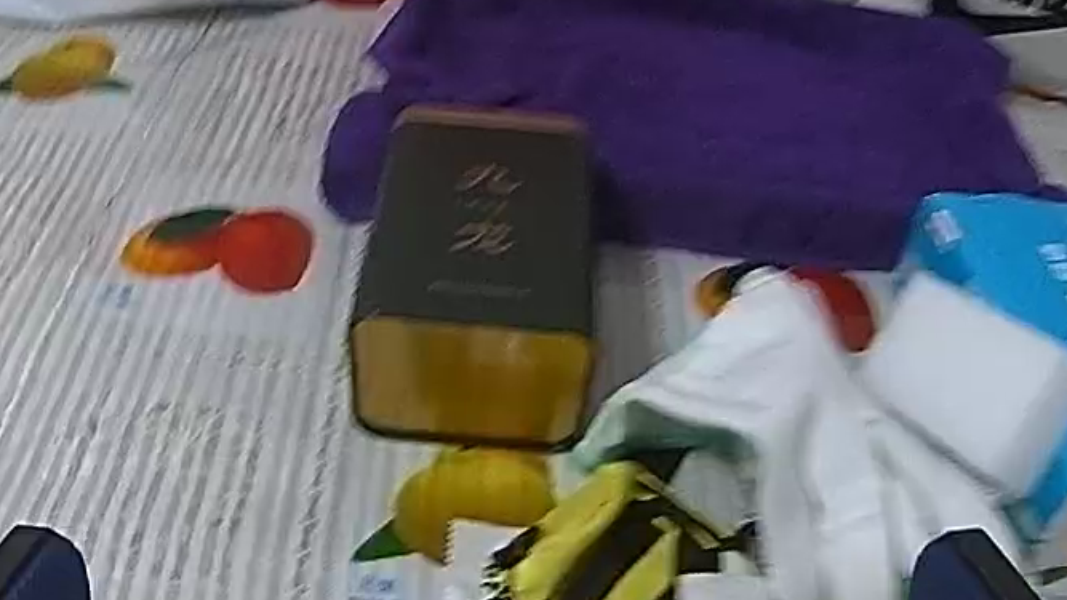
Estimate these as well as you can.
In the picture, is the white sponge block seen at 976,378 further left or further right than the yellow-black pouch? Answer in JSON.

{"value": "right"}

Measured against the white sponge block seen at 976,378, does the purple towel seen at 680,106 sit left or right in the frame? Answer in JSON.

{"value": "left"}

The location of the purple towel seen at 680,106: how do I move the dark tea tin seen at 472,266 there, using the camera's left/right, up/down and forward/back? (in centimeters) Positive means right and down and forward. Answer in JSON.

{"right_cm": 10.5, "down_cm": -8.3, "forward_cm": 19.4}

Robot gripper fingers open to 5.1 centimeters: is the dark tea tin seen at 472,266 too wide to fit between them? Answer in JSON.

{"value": true}

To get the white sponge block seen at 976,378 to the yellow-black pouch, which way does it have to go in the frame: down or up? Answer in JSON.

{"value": "down"}

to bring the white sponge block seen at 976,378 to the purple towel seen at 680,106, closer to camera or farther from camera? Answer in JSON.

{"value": "farther"}

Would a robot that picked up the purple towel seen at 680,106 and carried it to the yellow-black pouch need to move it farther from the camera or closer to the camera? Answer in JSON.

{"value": "closer"}

